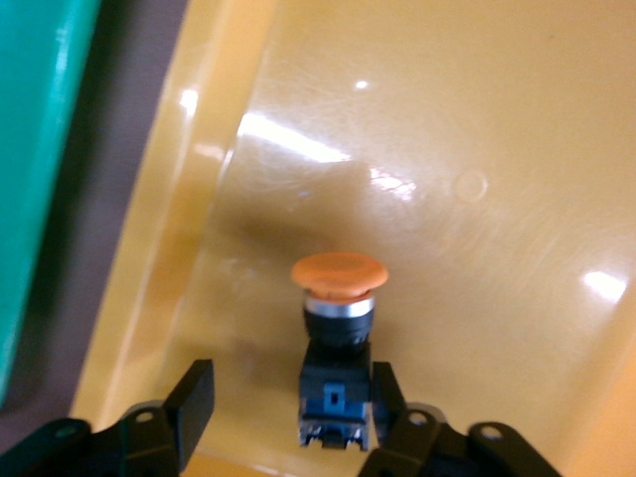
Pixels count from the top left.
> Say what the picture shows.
The picture shows a push button with an orange cap between the black fingers of a gripper, over a shiny yellow tray.
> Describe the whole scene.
A black two-fingered gripper reaches in from the bottom of the view, with an orange-topped push button between its fingers. Beneath it is a glossy yellow tray with bright light reflections on its scuffed surface. To the left are a dark grayish surface and part of a shiny green object.
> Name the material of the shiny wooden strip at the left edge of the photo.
It looks like green plastic, not wood.
> left or right to line up w/ the yellow tray at x=477, y=150?
right
